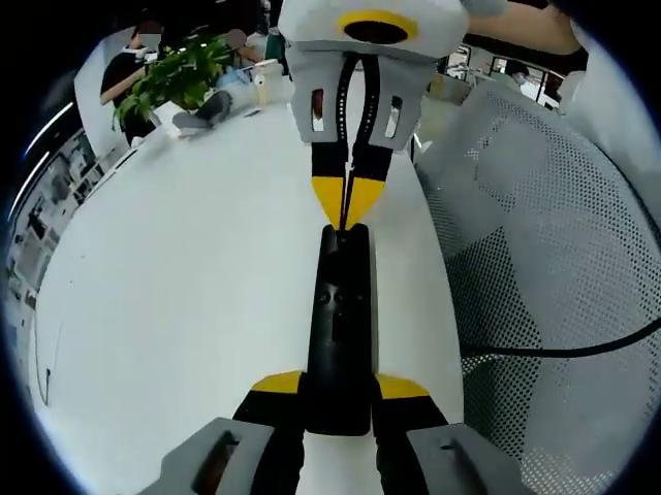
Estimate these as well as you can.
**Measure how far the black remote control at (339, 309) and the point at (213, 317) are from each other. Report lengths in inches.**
3.9 inches

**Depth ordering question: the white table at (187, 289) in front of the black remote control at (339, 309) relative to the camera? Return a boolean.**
False

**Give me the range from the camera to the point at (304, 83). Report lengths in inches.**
3.4 inches

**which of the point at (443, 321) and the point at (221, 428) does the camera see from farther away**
The point at (443, 321)

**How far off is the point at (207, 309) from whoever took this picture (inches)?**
5.8 inches

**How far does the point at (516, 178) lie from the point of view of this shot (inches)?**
5.6 inches

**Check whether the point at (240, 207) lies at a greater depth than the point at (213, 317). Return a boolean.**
True

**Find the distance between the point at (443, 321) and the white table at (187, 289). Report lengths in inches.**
8.3 inches

